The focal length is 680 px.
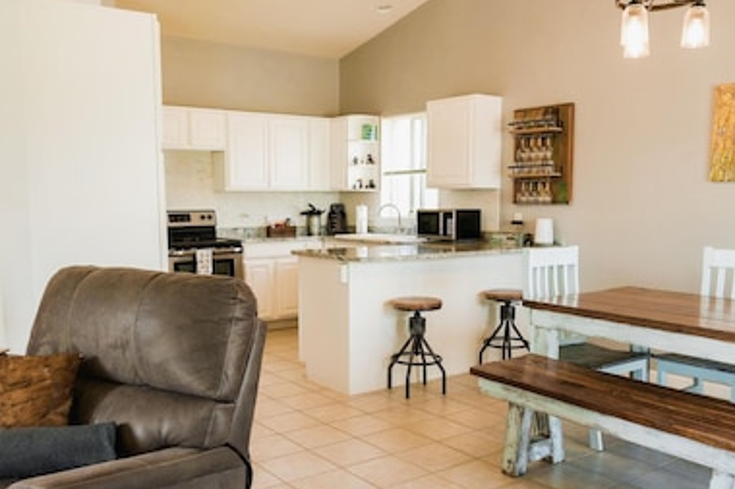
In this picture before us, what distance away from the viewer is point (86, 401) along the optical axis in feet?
7.66

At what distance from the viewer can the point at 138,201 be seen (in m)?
3.69

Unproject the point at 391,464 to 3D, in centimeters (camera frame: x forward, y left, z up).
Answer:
(341, -12, -113)

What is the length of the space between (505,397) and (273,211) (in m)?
4.80

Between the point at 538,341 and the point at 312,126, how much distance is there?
14.8 feet

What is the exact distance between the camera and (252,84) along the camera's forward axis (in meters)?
7.34

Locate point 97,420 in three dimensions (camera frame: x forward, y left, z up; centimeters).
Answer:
(226, 91, -60)

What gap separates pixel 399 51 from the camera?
7107 mm

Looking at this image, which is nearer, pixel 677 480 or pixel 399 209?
pixel 677 480

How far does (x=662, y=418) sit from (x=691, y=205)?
2559 mm

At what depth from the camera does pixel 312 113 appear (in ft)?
25.6

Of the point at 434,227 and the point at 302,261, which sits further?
the point at 434,227

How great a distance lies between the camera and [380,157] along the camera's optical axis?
7440 mm

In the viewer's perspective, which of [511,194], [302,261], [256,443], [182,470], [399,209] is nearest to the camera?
[182,470]

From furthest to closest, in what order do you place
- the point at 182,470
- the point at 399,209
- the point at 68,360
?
1. the point at 399,209
2. the point at 68,360
3. the point at 182,470

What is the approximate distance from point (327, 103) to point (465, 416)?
188 inches

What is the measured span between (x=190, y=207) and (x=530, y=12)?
3736 mm

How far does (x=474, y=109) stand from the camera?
5.95 meters

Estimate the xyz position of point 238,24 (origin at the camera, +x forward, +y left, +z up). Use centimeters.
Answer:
(665, 124, 211)

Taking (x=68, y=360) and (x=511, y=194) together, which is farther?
(x=511, y=194)

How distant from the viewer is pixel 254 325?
223 cm

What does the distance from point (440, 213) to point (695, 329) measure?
368 centimetres

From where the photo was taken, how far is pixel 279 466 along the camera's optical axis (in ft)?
11.1
